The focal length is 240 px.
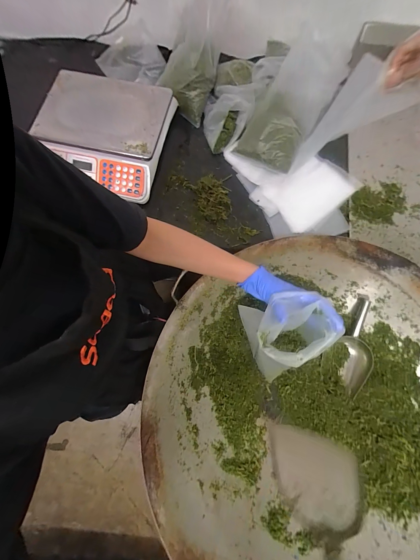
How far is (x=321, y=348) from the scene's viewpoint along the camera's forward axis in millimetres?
406

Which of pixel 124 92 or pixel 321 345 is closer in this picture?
pixel 321 345

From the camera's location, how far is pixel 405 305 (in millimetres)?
652

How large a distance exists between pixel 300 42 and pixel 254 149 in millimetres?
324

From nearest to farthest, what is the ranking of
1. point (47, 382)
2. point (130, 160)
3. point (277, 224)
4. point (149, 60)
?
point (47, 382), point (130, 160), point (277, 224), point (149, 60)

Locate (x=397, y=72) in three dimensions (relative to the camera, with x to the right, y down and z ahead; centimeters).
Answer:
(34.9, -38.7, 45.5)

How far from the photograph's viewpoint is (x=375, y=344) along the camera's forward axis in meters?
0.703

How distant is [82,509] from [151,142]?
1.674m

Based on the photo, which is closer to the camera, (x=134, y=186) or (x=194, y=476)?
(x=194, y=476)

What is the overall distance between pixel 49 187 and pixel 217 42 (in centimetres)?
82.5

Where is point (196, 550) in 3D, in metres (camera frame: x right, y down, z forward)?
(-0.025, 0.505, 0.455)

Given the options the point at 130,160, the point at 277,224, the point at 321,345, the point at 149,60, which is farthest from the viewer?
the point at 149,60

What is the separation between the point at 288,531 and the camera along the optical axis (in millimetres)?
549

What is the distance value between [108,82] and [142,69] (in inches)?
7.89

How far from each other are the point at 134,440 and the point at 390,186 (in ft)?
5.109

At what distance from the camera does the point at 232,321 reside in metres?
0.671

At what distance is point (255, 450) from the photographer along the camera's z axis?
25.47 inches

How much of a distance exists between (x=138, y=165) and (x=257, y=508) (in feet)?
2.873

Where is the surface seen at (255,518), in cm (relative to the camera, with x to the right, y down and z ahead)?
(10.3, 54.1, 55.2)

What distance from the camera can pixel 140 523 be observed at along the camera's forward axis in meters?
1.193

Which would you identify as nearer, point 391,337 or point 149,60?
point 391,337

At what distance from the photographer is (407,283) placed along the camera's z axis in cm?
62.8

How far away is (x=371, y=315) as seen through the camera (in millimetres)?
696
